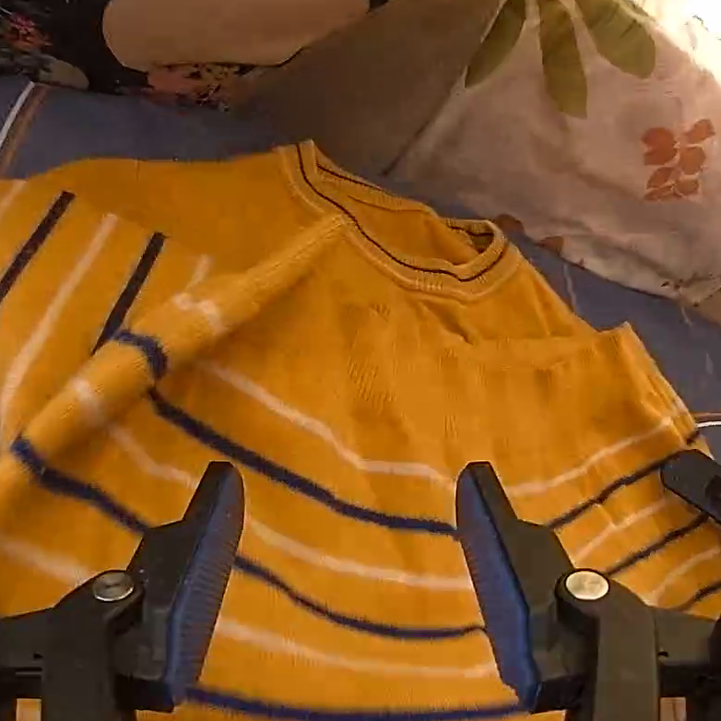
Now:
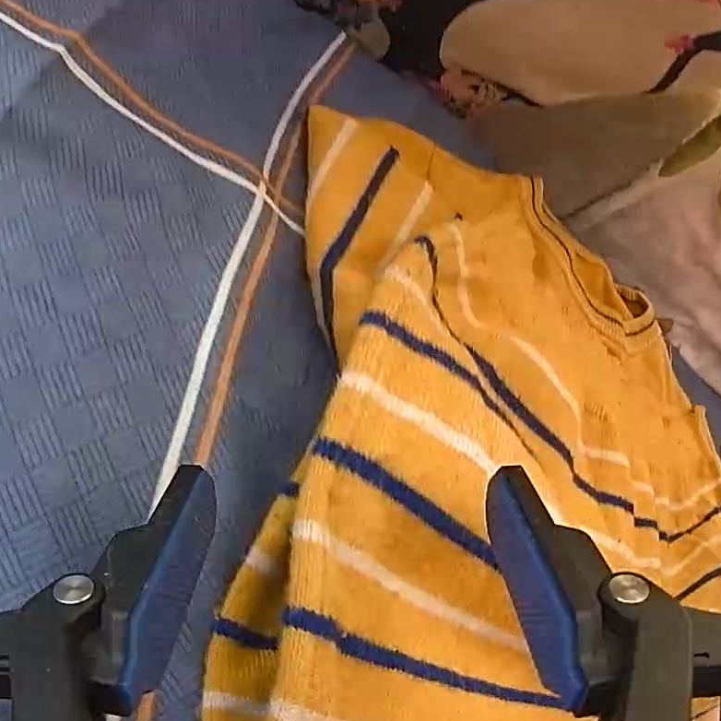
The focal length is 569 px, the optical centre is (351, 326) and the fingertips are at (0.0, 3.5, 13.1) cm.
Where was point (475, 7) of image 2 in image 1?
[110, 7]
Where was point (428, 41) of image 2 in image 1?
[103, 57]
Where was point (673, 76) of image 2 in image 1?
out of view
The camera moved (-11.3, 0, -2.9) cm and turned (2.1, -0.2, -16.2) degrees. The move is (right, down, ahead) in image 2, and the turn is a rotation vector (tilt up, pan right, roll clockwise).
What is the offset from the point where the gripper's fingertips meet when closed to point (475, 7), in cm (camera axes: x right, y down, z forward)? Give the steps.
Same point in image 1: (110, 7)
Lens distortion: too large to triangulate
Depth ≈ 22.4 cm
Right of the camera ≈ 5.6 cm
Down from the camera ≈ -14.5 cm
Offset = (right, down, depth) - fingertips = (5.6, -14.5, 22.4) - (0.0, 3.5, 13.1) = (5.6, -18.0, 9.3) cm
Is that point where the fingertips would close? no
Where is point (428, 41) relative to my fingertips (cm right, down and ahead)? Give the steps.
Same point in image 1: (103, 57)
Lens distortion: too large to triangulate
Depth ≈ 25.5 cm
Right of the camera ≈ 3.8 cm
Down from the camera ≈ -14.1 cm
Offset = (right, down, depth) - fingertips = (3.8, -14.1, 25.5) - (0.0, 3.5, 13.1) = (3.8, -17.6, 12.4) cm
Is that point where the fingertips would close? no
